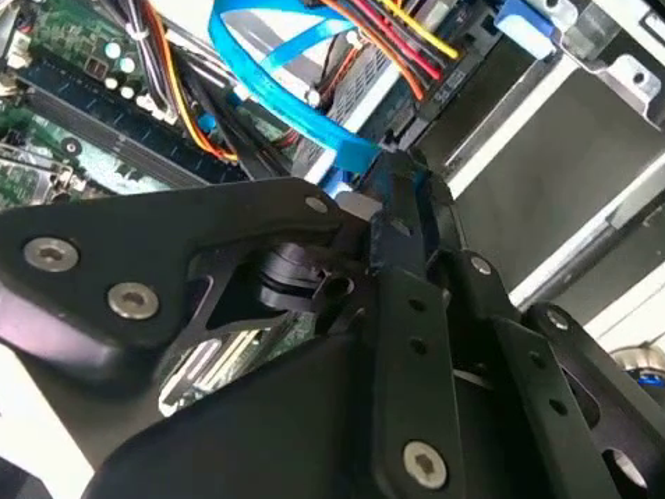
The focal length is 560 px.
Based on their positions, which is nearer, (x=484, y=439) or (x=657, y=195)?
(x=484, y=439)

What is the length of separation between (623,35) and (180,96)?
187mm

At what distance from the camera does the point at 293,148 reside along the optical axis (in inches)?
10.40

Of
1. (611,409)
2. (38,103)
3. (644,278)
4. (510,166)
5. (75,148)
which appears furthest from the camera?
(75,148)

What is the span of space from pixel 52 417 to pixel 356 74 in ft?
0.593

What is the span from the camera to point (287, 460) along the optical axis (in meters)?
0.066

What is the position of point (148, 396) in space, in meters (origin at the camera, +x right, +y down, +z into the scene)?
(-0.024, 0.019, 0.074)

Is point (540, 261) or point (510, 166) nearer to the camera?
point (540, 261)

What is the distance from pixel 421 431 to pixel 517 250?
0.593 feet

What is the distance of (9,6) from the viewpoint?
0.284 metres

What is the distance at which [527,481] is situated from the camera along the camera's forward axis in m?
0.074

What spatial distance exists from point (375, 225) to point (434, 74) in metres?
0.062

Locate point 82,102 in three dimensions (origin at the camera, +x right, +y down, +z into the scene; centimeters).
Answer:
(-12.8, -7.6, 28.9)

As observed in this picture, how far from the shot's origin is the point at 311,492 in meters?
0.064

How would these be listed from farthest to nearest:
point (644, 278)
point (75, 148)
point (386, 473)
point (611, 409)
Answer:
point (75, 148), point (644, 278), point (611, 409), point (386, 473)

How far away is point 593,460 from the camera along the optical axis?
0.075 meters

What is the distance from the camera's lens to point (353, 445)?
7.0 centimetres

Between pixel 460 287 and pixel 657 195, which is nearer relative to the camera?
pixel 460 287

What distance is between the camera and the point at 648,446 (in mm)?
93

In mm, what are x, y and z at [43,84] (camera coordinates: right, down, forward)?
(-144, -83, 281)

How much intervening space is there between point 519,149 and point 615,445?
0.673 ft

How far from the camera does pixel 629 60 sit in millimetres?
149

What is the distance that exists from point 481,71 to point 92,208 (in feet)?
0.391
